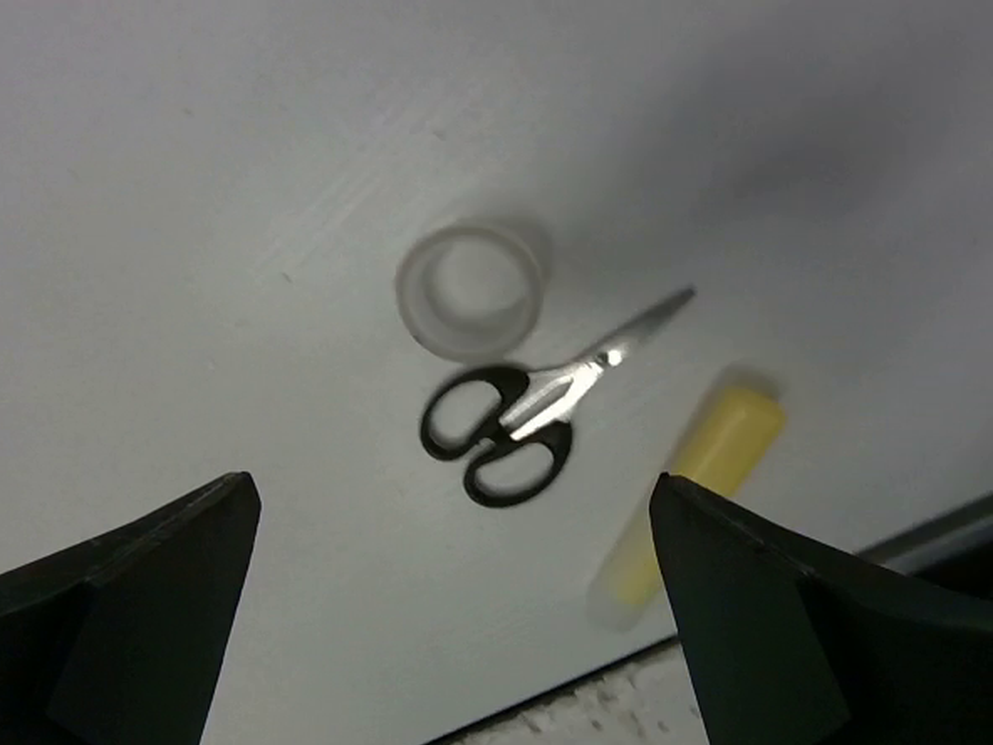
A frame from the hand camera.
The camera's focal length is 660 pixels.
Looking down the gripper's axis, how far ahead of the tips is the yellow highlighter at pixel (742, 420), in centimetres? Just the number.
6.6

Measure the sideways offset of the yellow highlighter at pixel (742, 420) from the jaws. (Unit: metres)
0.103 right

